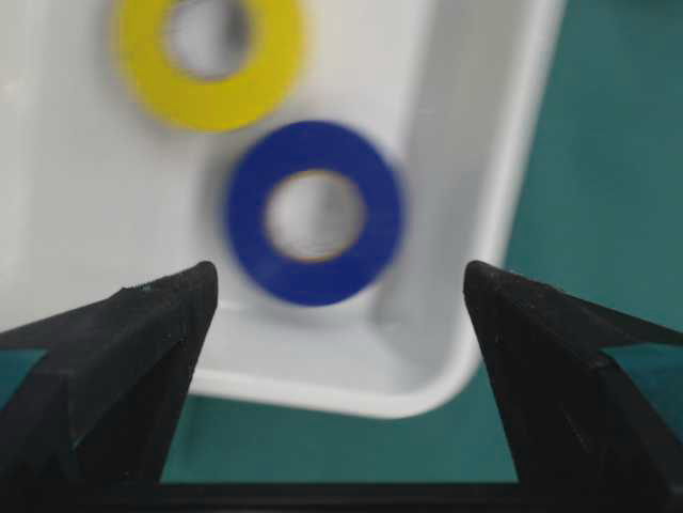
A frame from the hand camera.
With the gripper opened to 50 millimeters, will the blue tape roll located at column 306, row 144 fit between the fingers?
Nope.
Let me know the depth of the yellow roll located at column 231, row 102. Use millimetres. A rough figure will do.
264 millimeters.
Checking: how far is the blue tape roll located at column 306, row 144 from my camera right now? Use millimetres. A rough figure will do.
266 millimeters.
Measure how far the yellow roll located at column 231, row 102 and the blue tape roll located at column 306, row 144 are from each other. Use millimetres. A rough figure will do.
34 millimeters.
